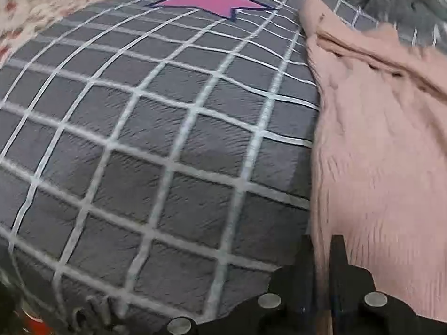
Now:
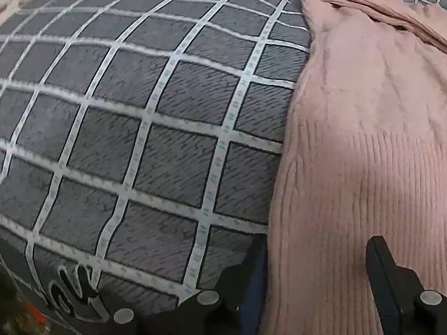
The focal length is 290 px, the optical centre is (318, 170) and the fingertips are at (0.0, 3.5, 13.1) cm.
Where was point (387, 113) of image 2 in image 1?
[388, 166]
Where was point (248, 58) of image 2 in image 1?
[261, 113]
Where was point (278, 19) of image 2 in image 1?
[285, 71]
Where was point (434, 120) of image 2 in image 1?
[430, 169]
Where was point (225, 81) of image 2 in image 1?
[241, 135]
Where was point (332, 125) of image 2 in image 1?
[336, 179]
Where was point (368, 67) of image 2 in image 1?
[369, 119]
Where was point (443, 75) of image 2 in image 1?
[437, 123]
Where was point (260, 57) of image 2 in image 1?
[271, 112]
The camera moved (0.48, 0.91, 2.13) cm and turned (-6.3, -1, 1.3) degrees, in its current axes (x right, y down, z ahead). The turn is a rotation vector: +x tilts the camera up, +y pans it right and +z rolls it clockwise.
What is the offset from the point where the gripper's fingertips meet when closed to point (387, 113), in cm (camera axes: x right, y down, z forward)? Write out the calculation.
Match in image 1: (388, 166)
Lens distortion: too large to triangulate
Depth ≈ 15.6 cm
Right of the camera ≈ 3.8 cm
Down from the camera ≈ -3.2 cm
From the fingertips = (right, down, depth) - fingertips = (3.8, -3.2, 15.6) - (0.0, 3.5, 13.1) = (3.8, -6.7, 2.5) cm
If I closed now, would that point be between the fingertips? no
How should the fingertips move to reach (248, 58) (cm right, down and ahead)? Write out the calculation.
Match in image 1: (261, 113)
Lens distortion: too large to triangulate
Depth ≈ 15.5 cm
Right of the camera ≈ -4.0 cm
Down from the camera ≈ -6.5 cm
From the fingertips = (right, down, depth) - fingertips = (-4.0, -6.5, 15.5) - (0.0, 3.5, 13.1) = (-4.0, -10.0, 2.4) cm
If I closed now, would that point be between the fingertips? no
